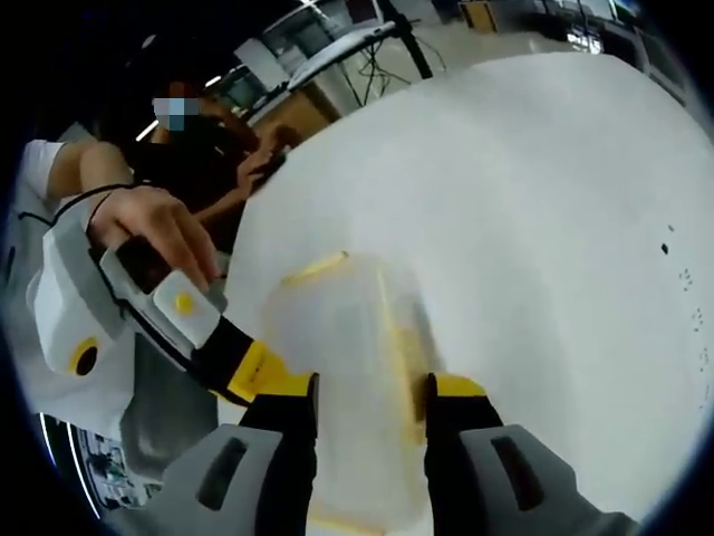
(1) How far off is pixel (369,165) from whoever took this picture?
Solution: About 30.4 cm from the camera.
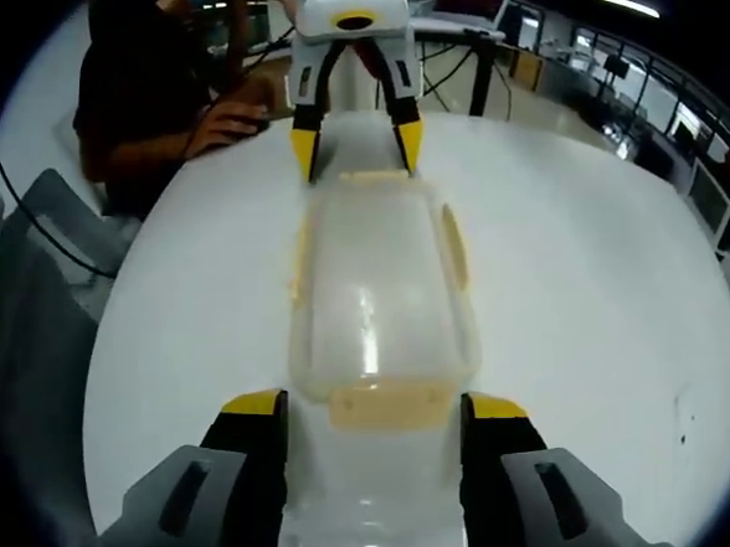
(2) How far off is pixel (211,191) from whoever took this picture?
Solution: About 24.9 cm from the camera.
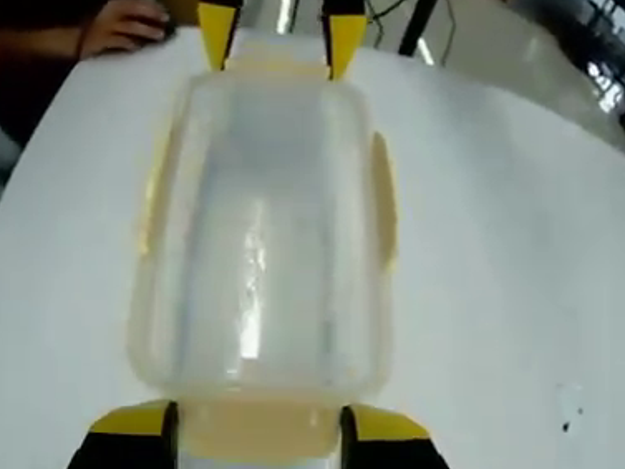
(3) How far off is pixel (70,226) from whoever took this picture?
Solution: About 24.7 cm from the camera.
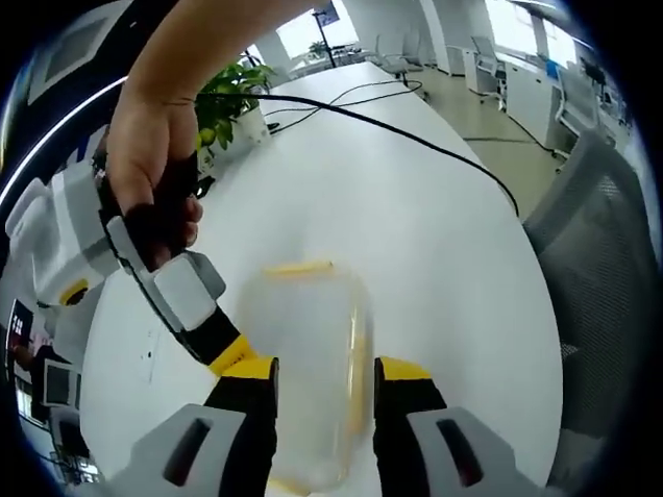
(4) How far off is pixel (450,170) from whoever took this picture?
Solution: About 29.7 cm from the camera.
